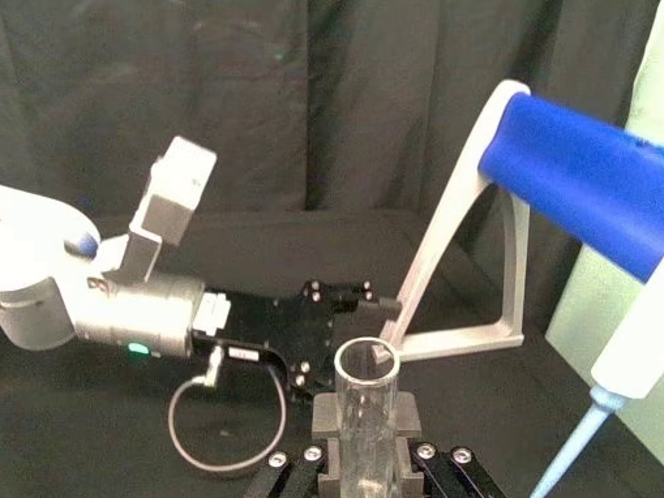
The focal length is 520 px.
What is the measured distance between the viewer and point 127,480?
38.0 cm

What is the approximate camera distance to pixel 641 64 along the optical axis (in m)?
0.752

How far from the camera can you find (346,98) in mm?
750

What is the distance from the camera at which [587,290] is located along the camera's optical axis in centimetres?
89.7

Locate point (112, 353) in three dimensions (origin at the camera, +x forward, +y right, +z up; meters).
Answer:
(0.491, -0.211, -0.101)

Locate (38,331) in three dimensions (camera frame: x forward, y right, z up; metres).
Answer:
(0.354, -0.205, -0.058)

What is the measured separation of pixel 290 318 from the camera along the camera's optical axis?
0.369 meters

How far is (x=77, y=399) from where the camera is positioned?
1.444 feet

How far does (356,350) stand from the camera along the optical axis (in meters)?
0.140

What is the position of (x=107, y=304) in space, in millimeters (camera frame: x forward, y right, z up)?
(340, -150, -37)

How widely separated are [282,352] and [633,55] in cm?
70.2

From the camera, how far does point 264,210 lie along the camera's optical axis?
80.8 cm

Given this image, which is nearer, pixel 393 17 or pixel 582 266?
pixel 393 17

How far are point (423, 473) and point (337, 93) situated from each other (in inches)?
26.49

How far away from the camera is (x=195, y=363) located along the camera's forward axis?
1.606 ft

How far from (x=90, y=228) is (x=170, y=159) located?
0.566 ft

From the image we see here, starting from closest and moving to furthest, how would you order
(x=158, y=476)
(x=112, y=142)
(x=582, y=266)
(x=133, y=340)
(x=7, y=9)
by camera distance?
1. (x=133, y=340)
2. (x=158, y=476)
3. (x=7, y=9)
4. (x=112, y=142)
5. (x=582, y=266)

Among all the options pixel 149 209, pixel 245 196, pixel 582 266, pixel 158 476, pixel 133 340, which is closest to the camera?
pixel 149 209

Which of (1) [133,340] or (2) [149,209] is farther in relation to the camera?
(1) [133,340]

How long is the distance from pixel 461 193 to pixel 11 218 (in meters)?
0.349

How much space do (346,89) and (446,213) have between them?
0.363 m

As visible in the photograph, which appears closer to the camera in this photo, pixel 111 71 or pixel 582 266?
pixel 111 71

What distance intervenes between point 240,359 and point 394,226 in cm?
48.0
